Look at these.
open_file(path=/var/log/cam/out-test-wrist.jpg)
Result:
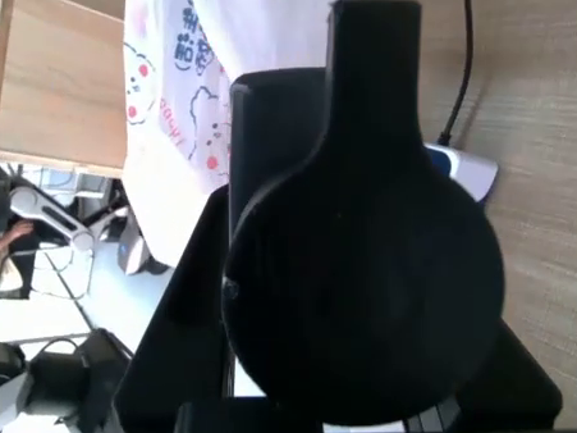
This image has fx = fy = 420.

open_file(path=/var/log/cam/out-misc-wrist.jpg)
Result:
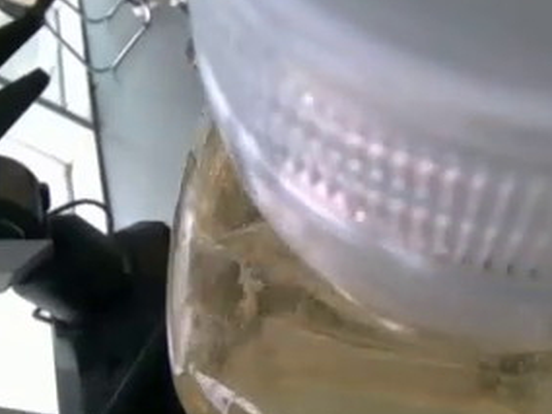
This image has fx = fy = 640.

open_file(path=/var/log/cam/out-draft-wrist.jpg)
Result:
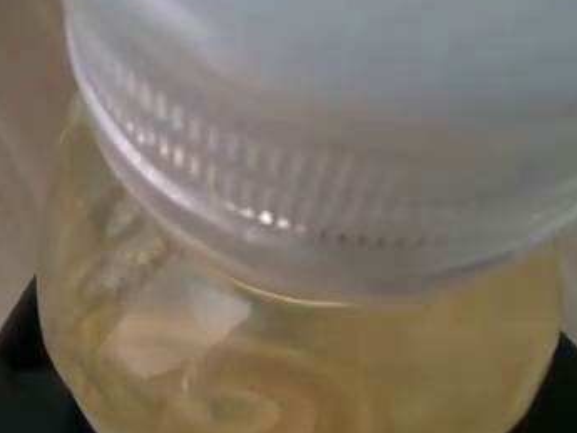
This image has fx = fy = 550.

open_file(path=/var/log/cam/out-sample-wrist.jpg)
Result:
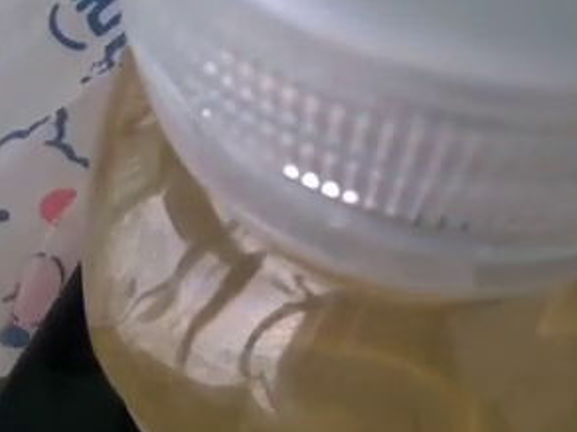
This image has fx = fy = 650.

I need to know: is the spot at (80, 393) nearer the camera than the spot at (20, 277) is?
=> Yes.
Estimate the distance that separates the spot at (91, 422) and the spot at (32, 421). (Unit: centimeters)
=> 0.7
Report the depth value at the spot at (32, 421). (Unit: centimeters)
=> 7.5
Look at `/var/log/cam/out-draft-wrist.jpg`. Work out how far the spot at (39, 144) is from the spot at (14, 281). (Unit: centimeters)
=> 13.1
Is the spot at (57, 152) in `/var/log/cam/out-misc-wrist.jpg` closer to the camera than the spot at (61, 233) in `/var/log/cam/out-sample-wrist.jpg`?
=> No.
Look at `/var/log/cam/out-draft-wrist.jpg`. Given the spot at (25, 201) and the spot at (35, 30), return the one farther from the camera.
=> spot at (35, 30)
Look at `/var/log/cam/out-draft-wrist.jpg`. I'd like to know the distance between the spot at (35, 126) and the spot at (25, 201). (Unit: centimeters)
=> 7.8
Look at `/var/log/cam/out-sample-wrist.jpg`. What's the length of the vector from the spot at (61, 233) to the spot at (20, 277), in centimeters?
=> 2.1
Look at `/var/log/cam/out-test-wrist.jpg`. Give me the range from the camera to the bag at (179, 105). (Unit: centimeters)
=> 45.6
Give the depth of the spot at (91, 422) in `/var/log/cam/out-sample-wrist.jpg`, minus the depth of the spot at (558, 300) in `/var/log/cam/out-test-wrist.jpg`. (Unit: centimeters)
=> -22.0
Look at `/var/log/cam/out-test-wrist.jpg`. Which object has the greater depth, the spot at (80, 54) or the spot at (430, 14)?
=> spot at (80, 54)
